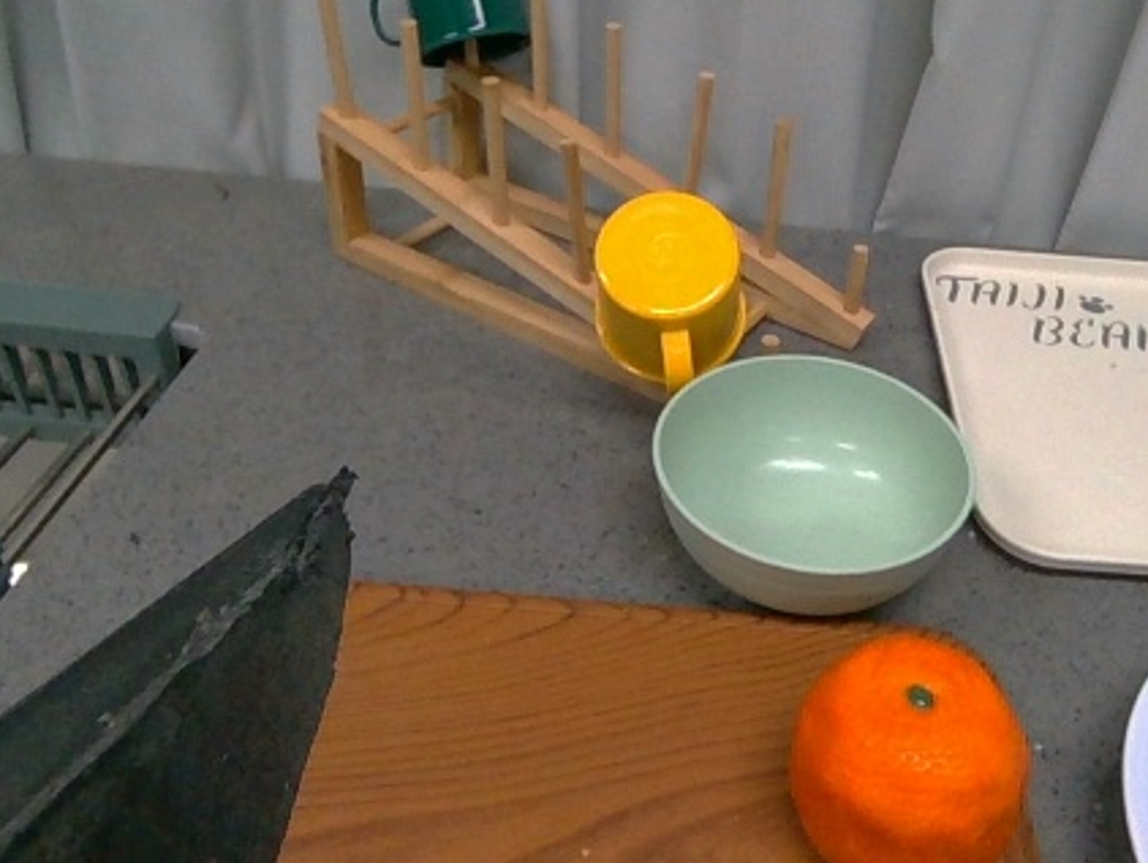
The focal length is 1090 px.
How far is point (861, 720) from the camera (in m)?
0.33
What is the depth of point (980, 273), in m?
0.72
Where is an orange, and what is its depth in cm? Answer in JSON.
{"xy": [912, 747], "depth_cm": 32.5}
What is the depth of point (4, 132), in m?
0.79
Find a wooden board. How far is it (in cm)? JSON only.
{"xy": [548, 777], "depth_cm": 38.4}
